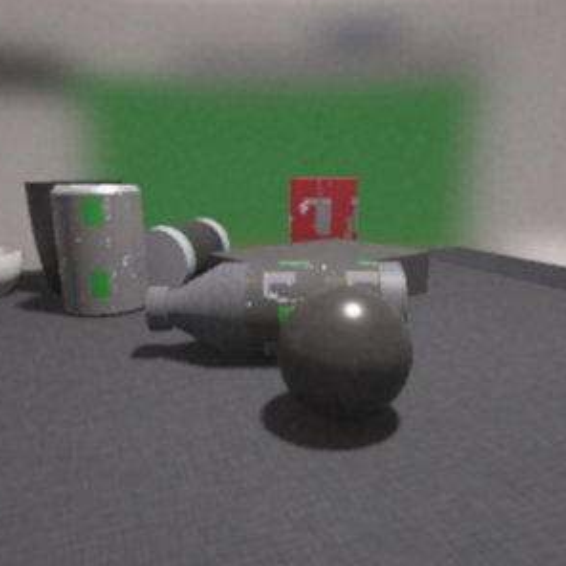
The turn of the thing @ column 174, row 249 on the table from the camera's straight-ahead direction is 17°.
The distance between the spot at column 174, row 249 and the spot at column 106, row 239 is 0.086 meters.
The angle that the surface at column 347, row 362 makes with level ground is 78°.
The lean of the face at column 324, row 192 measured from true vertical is 0°.
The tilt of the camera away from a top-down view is 78°.
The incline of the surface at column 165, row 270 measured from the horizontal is 90°.
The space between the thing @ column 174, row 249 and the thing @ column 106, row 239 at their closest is 0.017 meters.
